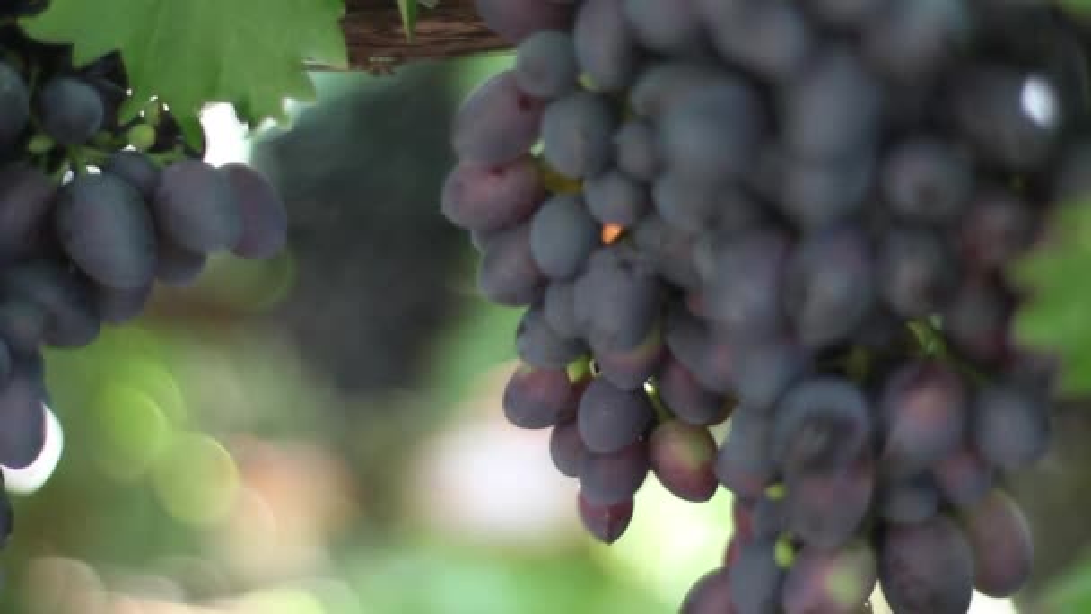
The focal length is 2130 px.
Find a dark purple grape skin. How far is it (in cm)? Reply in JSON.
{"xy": [829, 286], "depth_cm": 36.5}
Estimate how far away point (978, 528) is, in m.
0.41
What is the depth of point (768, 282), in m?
0.37
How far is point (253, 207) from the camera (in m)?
0.49
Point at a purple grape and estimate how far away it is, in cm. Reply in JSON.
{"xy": [106, 230], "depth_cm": 44.6}
